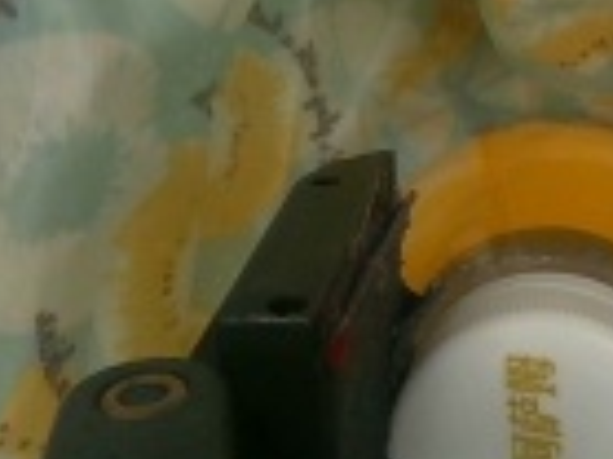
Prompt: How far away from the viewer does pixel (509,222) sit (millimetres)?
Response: 126 millimetres.

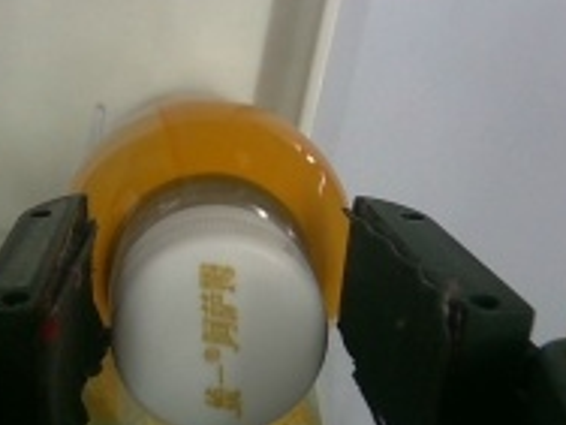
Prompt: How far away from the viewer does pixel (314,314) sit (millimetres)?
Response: 94 millimetres.

